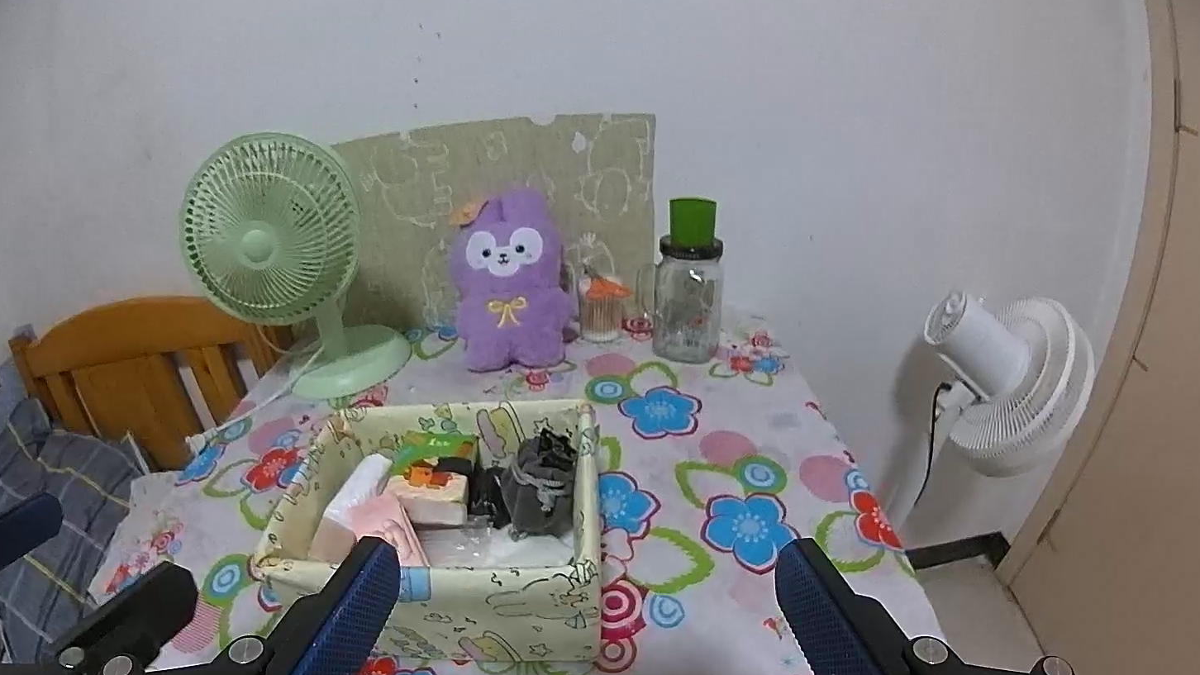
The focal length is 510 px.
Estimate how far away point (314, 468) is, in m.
0.311
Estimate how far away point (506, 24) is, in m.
0.489
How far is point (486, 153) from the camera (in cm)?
58.4
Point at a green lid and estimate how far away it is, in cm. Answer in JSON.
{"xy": [688, 212], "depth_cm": 50.8}
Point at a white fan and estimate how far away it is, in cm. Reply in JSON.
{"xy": [1024, 365], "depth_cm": 51.6}
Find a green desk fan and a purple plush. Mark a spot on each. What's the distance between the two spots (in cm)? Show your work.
Green desk fan: pixel (270, 212), depth ≈ 39.8 cm
Purple plush: pixel (514, 313), depth ≈ 56.5 cm
Gap across the image ≈ 23.9 cm
Depth gap = 56.5 - 39.8 = 16.7 cm
Distance = sqrt(gap across the image^2 + depth gap^2) = sqrt(23.9^2 + 16.7^2) = 29.2 cm
